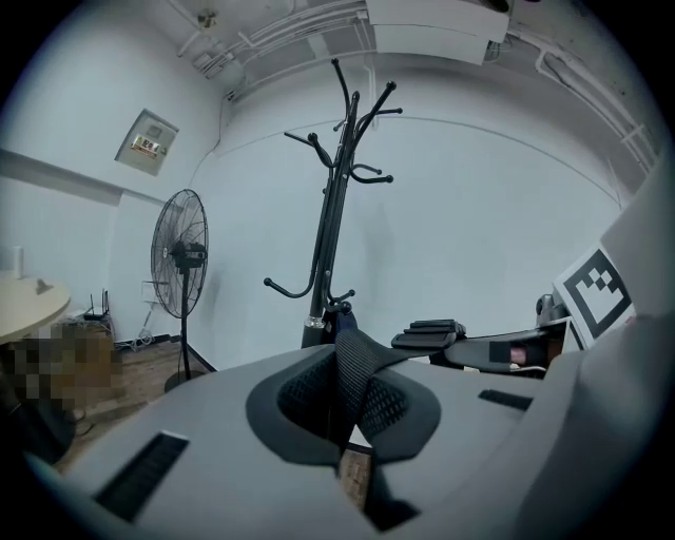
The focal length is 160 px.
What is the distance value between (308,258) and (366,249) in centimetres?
32.8

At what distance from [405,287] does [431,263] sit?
0.564 feet

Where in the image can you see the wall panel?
[147,142]

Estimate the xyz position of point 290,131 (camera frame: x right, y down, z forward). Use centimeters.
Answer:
(-39.6, -116.8, 108.0)

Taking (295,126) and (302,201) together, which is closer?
(302,201)

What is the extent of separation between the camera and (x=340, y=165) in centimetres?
37.6

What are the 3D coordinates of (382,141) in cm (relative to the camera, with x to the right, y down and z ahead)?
(28.4, -80.1, 83.1)

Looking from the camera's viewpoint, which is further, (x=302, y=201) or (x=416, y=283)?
(x=302, y=201)

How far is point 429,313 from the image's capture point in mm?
670

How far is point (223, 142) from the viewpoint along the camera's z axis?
1420mm

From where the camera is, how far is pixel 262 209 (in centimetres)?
105.5

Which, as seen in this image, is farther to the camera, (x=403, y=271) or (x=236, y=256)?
(x=236, y=256)

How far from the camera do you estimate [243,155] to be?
1.235 metres

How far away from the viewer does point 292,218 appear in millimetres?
956

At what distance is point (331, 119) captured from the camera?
969 millimetres

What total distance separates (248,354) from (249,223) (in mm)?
979

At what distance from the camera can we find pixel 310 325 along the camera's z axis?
377 millimetres

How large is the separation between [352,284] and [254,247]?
2.419 ft
